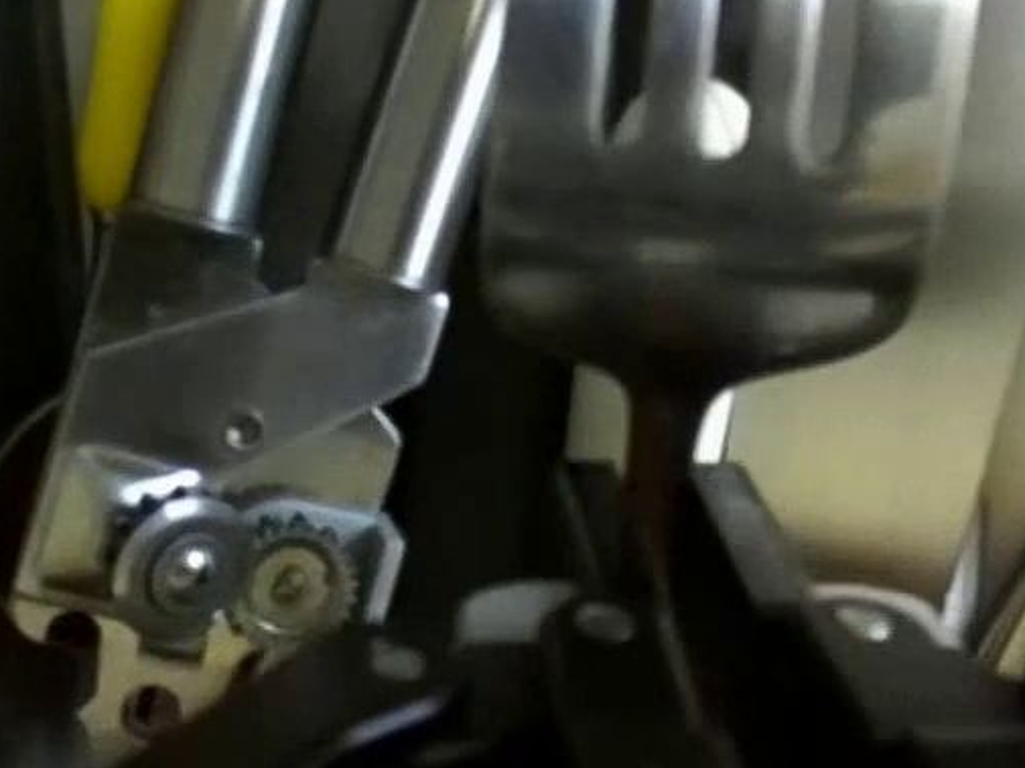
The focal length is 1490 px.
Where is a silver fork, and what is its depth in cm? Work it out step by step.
Location: (699, 252)
Endpoints: (500, 69), (959, 125)
Size in the image = √((959 - 500)² + (125 - 69)²) = 462 px
Real size ≈ 4.6 cm
Depth = focal length · real size / size in the image = 1490 · 4.6 / 462 = 14.8 cm
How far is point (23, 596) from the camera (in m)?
0.207
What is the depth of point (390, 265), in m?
0.203
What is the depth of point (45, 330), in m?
0.238
